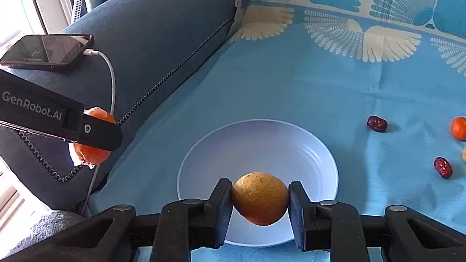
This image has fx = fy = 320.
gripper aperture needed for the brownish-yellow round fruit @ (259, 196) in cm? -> The estimated width of the brownish-yellow round fruit @ (259, 196) is 2.3 cm.
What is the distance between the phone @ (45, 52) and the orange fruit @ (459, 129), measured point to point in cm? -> Measured in 3D, the distance from the phone @ (45, 52) to the orange fruit @ (459, 129) is 61.7 cm.
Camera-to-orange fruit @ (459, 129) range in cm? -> The orange fruit @ (459, 129) lies at roughly 41.1 cm from the camera.
